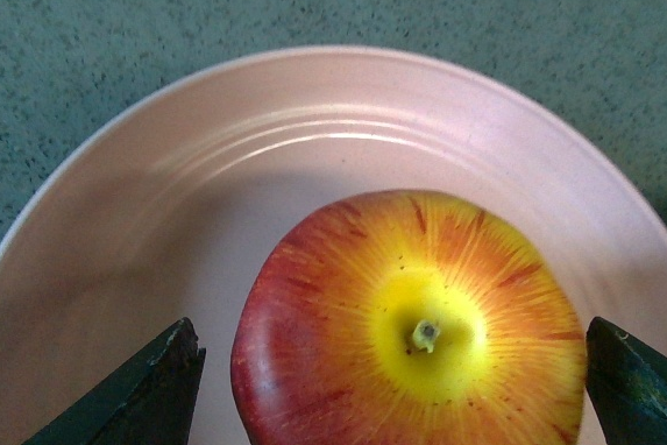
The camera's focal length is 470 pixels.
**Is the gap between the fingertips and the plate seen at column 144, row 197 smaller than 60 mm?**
No

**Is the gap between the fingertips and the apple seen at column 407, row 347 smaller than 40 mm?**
Yes

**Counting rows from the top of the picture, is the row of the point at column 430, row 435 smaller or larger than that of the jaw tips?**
Larger

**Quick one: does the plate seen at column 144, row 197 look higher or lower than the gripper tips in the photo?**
Higher

